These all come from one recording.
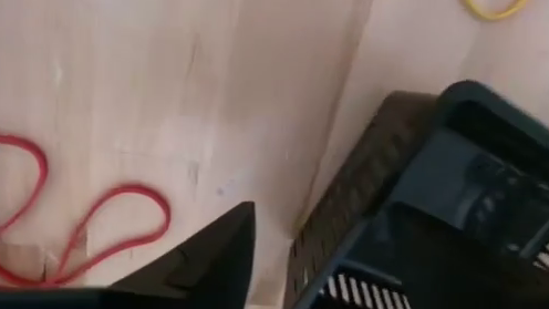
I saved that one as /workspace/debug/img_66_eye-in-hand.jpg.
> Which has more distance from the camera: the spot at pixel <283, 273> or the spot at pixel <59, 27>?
spot at pixel <283, 273>
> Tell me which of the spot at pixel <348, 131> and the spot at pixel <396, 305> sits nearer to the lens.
spot at pixel <348, 131>
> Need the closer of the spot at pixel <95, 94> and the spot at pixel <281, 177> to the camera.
spot at pixel <95, 94>
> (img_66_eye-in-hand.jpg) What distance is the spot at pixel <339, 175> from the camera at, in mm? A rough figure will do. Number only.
148
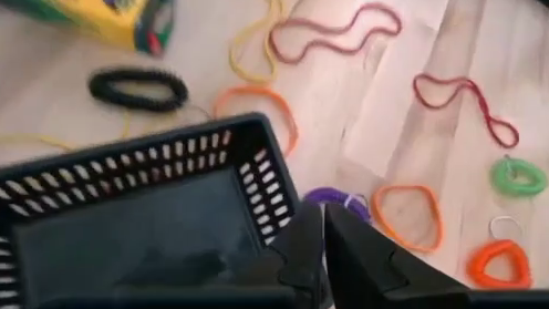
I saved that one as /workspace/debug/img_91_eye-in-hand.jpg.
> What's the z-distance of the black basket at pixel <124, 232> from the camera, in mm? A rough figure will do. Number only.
214
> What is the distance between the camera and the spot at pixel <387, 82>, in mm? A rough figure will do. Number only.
318
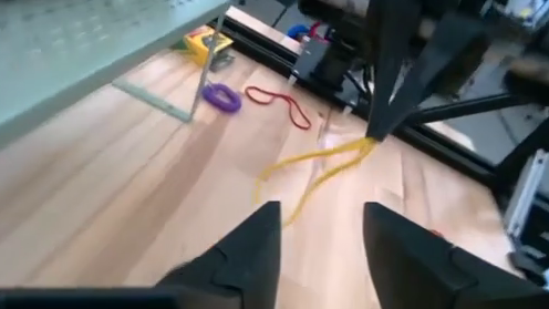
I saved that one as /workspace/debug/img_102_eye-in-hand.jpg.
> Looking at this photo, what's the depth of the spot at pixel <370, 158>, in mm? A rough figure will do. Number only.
532
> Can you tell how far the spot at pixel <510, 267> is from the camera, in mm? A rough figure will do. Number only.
475
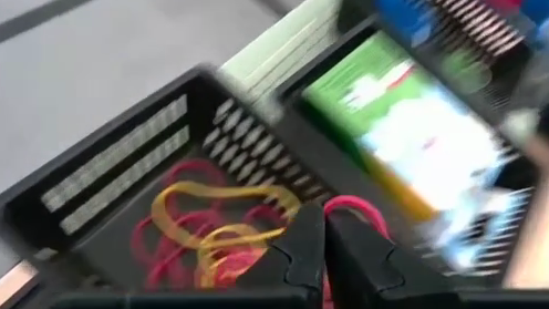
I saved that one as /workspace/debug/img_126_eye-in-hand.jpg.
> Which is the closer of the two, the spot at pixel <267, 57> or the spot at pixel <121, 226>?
spot at pixel <121, 226>
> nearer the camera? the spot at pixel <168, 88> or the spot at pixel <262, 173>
spot at pixel <168, 88>
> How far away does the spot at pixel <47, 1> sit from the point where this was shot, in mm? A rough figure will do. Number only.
1267
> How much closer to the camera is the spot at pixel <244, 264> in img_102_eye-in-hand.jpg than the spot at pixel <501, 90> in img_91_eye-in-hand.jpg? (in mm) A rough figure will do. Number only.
295
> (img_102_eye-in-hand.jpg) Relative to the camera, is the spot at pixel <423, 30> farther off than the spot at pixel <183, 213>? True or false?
False.
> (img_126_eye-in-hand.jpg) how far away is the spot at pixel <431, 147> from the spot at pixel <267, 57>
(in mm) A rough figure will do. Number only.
140
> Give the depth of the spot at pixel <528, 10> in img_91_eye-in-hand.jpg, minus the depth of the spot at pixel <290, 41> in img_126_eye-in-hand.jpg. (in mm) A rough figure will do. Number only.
140
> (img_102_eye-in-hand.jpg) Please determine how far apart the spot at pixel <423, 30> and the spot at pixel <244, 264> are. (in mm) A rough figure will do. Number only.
181
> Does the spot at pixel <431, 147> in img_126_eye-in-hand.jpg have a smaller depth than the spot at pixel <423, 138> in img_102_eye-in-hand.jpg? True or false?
True.
